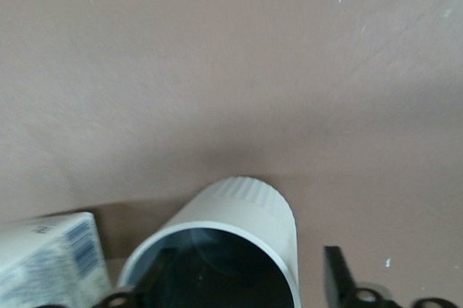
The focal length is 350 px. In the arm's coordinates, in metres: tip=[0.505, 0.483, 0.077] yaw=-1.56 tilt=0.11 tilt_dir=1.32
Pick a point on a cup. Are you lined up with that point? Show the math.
Cup: at (231, 263)
Spot straight below the gripper: (268, 212)
Error right in the picture ≈ -0.022 m
Error up in the picture ≈ -0.029 m
Picture right, in the arm's axes = (cos(yaw), sin(yaw)) = (cos(-1.56), sin(-1.56)) = (0.011, -1.000)
Picture up, in the arm's axes = (-sin(yaw), cos(yaw)) = (1.000, 0.011)
Move = error right · picture right + error up · picture up = -0.022 · (0.011, -1.000) + (-0.029) · (1.000, 0.011) = (-0.029, 0.022) m
Target = tip + move = (0.505, 0.483) + (-0.029, 0.022) = (0.476, 0.505) m
Distance to move = √((-0.029)² + 0.022²) = 0.036 m
Lined up (within 0.02 m)? 0.036 ≥ 0.02, so no
